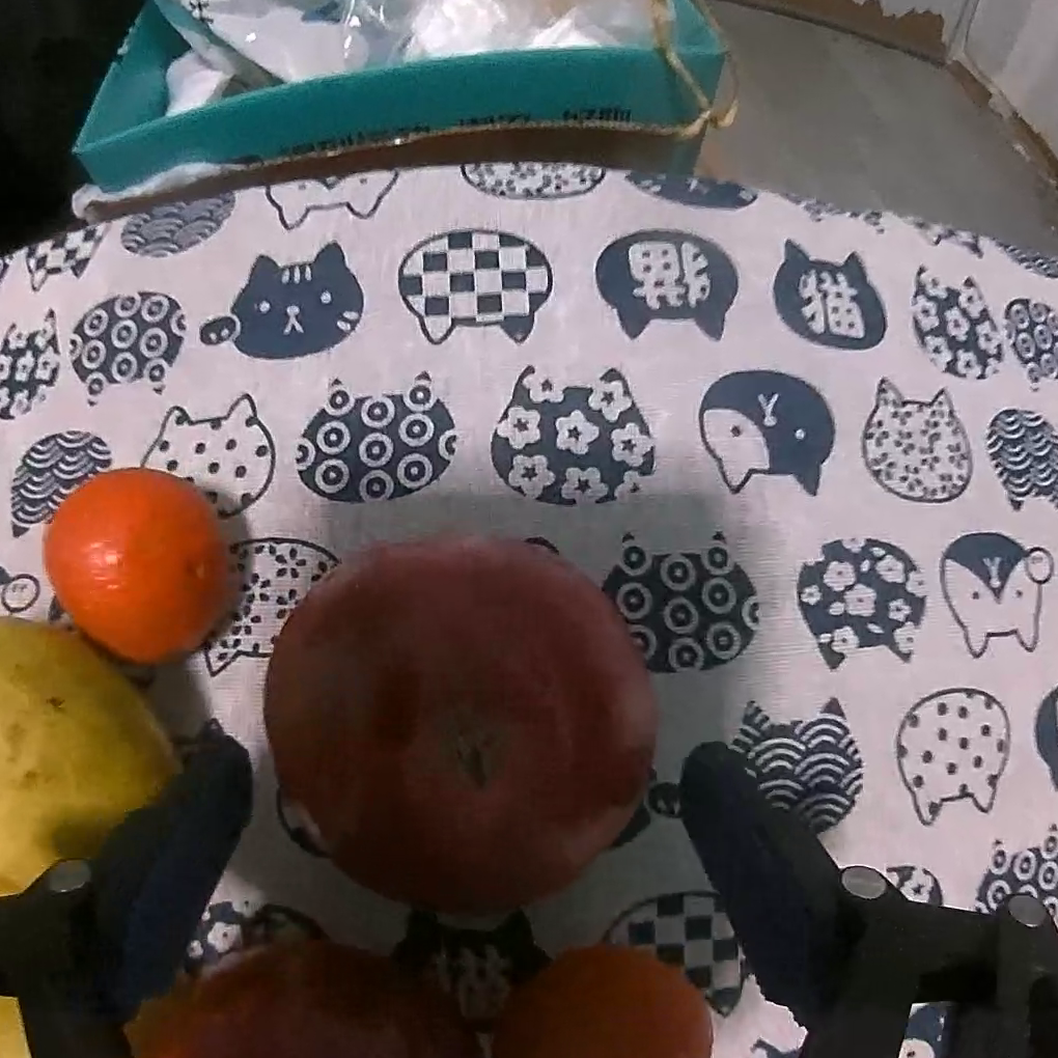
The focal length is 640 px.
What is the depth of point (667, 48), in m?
0.221
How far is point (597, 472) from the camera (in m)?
0.157
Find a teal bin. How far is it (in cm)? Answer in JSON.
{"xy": [129, 137], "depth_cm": 23.7}
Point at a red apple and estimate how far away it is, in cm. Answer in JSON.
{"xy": [457, 695], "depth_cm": 9.2}
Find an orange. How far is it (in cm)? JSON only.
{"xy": [602, 1046], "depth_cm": 9.2}
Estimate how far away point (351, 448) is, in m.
0.163
